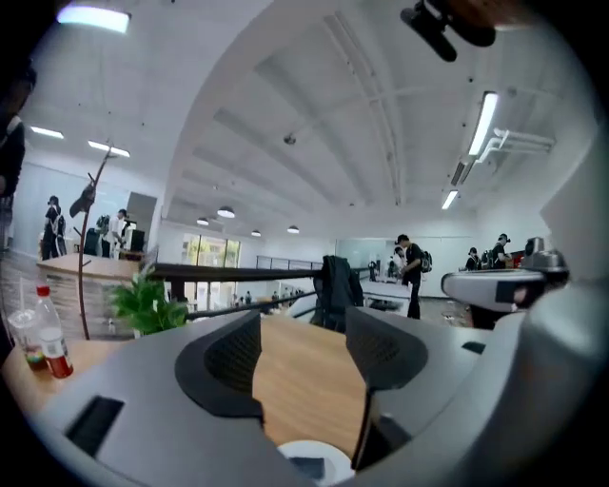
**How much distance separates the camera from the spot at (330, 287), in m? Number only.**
1.31

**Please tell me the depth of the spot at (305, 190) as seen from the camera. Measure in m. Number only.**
5.20

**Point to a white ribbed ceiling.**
(314, 115)

